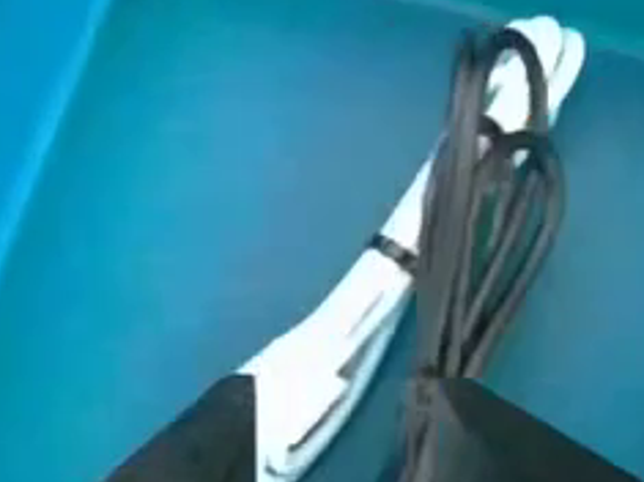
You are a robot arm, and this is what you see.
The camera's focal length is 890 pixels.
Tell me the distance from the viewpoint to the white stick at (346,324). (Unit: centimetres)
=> 17.1 centimetres
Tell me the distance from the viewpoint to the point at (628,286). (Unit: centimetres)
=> 18.3 centimetres
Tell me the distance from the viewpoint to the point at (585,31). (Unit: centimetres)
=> 19.7 centimetres
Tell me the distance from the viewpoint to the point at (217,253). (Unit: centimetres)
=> 19.9 centimetres
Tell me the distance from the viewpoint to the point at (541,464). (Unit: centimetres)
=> 8.6 centimetres
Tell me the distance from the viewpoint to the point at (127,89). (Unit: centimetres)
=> 21.2 centimetres
